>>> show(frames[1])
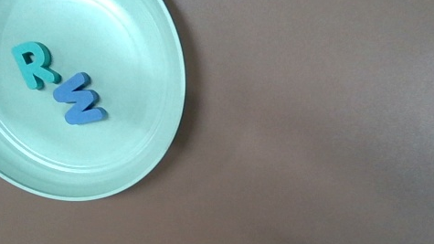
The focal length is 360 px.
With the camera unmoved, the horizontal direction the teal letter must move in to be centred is right.
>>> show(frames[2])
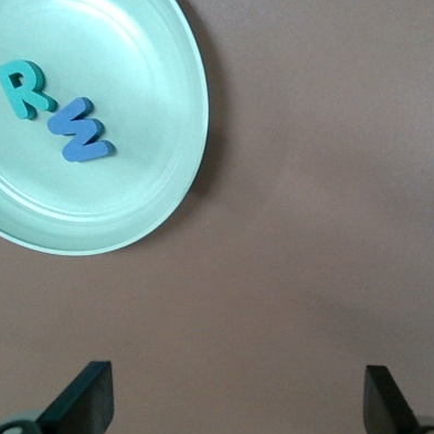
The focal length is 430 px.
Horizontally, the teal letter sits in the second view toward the left.
